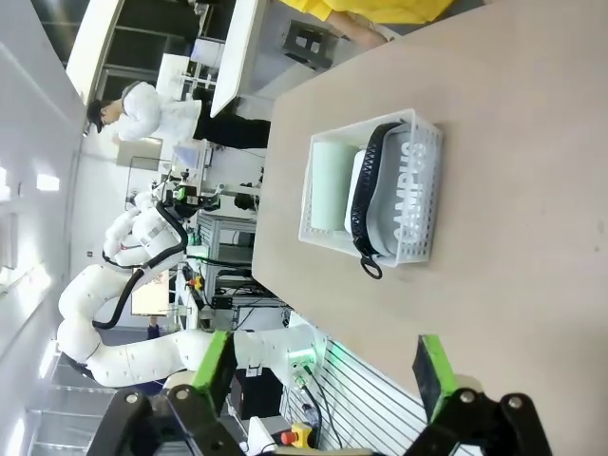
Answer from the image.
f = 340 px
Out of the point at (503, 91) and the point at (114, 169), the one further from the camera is the point at (114, 169).
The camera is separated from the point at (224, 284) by 8.0 ft.
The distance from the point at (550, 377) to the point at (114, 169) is 18.9 ft.
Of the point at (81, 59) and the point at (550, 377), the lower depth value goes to the point at (550, 377).
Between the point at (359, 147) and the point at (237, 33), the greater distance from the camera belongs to the point at (237, 33).
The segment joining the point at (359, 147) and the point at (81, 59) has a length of 17.1 ft.
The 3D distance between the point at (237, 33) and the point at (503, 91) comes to 6.1 ft.
